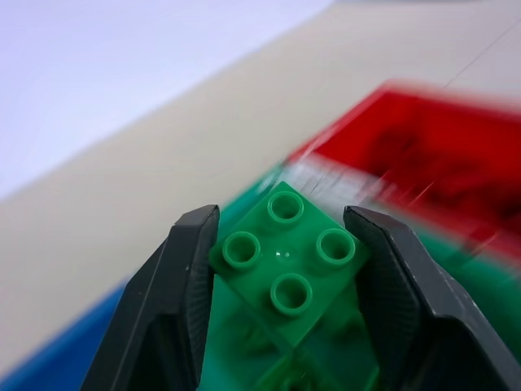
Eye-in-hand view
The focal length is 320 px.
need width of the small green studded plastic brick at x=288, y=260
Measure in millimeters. I'd say 32 mm.
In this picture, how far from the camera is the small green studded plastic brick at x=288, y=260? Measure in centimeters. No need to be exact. 8 cm from the camera.
